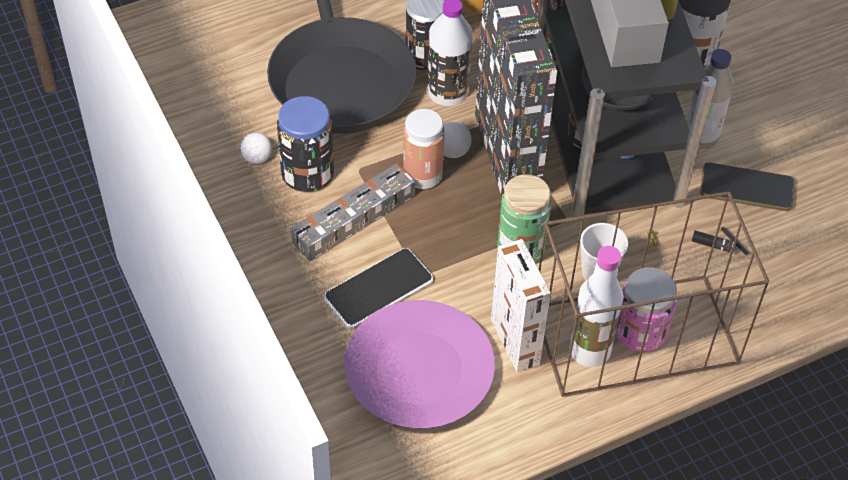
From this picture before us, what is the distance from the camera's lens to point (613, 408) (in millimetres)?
2091

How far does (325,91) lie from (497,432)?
67.9 cm

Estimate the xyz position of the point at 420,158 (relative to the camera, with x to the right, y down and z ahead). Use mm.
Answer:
(-5, -123, 2253)

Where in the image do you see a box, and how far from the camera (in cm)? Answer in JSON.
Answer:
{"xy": [352, 212], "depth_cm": 223.8}

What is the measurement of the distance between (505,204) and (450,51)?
307mm

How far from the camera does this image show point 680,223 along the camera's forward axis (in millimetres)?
2289

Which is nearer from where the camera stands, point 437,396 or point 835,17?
point 437,396

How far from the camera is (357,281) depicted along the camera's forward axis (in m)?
2.201

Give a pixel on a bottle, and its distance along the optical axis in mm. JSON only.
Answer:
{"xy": [449, 56], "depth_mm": 2331}

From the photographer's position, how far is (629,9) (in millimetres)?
2059

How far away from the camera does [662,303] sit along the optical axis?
6.772ft

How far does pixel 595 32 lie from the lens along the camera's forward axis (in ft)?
7.032

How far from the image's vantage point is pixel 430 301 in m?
2.168

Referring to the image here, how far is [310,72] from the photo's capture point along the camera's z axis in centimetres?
245.6

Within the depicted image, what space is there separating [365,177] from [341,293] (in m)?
0.228

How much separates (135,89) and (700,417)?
1394 millimetres

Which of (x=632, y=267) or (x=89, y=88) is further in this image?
(x=89, y=88)

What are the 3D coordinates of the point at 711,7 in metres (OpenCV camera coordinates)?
(0.448, -0.362, 2.322)
